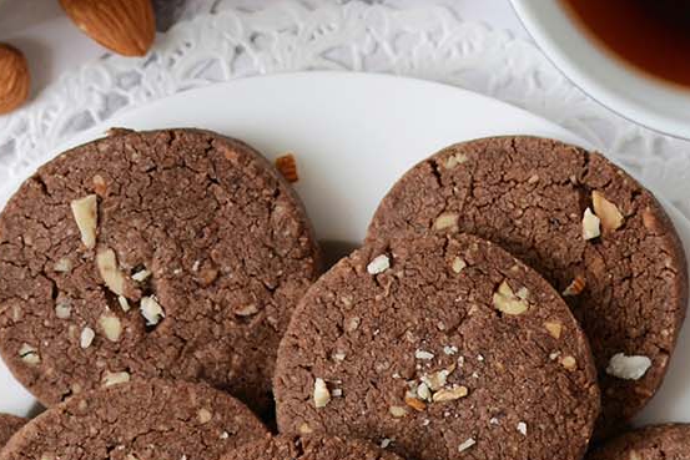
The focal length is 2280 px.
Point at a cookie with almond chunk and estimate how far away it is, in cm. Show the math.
Pixel: (564, 246)
Opposite edges: (446, 148), (678, 334)
Span in the image = √((678 − 446)² + (334 − 148)²) = 297 px
True span ≈ 5.5 cm
Distance from the camera = focal length × true span ÷ span in the image = 2280 × 5.5 ÷ 297 = 42.2 cm
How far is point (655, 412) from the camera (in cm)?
43.0
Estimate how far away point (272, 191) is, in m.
0.42
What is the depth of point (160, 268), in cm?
42.3
